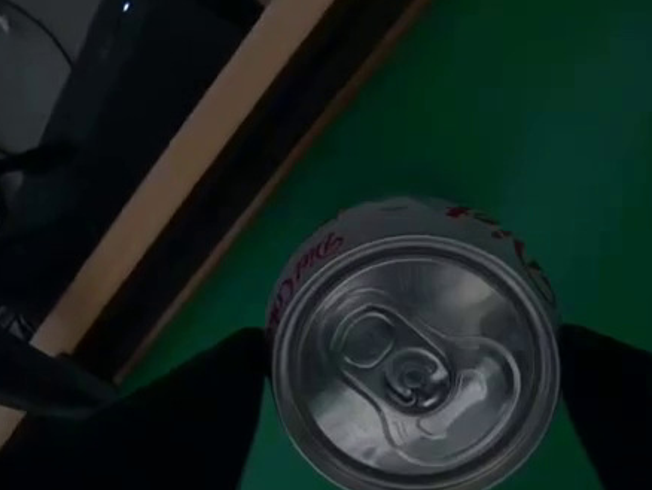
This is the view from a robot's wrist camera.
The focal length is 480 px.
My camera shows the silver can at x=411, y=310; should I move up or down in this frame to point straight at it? up
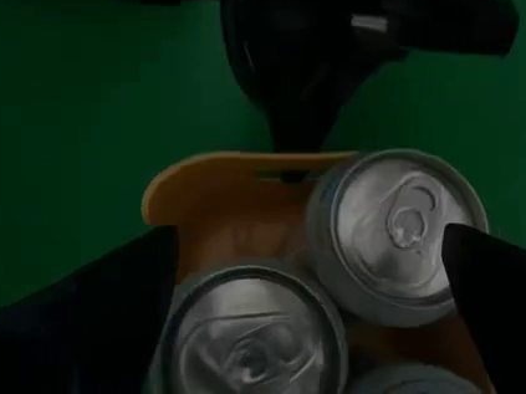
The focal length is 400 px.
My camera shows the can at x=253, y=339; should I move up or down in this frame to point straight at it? down
